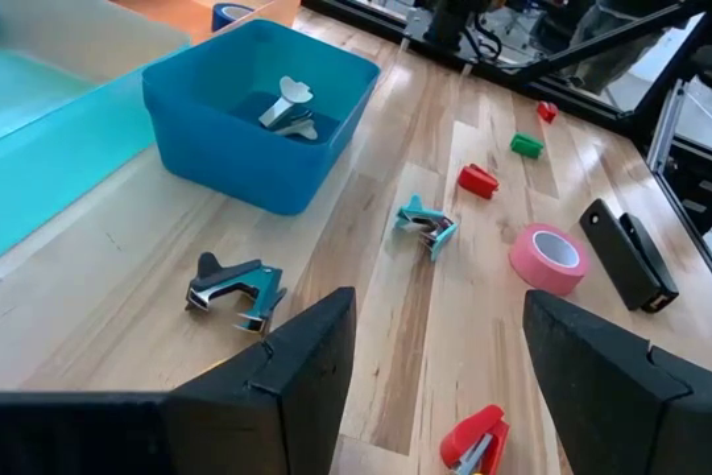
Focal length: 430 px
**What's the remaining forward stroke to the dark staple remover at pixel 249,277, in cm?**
12.5 centimeters

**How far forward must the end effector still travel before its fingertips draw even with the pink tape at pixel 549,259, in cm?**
22.0 centimeters

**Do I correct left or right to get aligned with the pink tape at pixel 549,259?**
right

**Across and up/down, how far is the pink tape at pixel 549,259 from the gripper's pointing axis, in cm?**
right by 10.5 centimeters and down by 7.5 centimeters

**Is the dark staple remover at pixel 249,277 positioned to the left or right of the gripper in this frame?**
left

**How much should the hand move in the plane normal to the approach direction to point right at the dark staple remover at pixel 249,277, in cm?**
left by 9.9 centimeters and down by 4.7 centimeters

